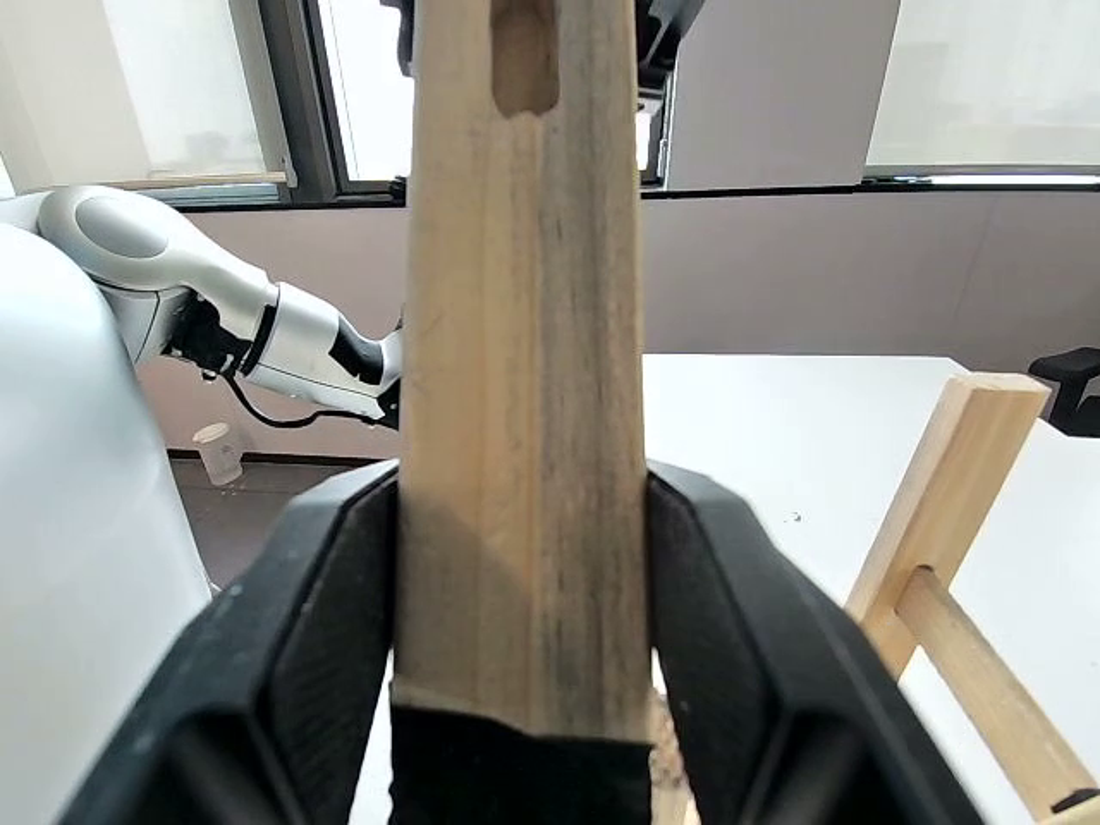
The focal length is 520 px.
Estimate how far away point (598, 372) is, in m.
0.09
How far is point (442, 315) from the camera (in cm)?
9.4
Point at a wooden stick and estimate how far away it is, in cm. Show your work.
Pixel: (521, 562)
Endpoints: (406, 364), (640, 371)
Apparent size = sqrt((640 - 406)^2 + (371 - 364)^2) = 234 px
True size ≈ 4.1 cm
Distance = focal length * true size / apparent size = 520 * 4.1 / 234 = 9.1 cm
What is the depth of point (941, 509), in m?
0.22
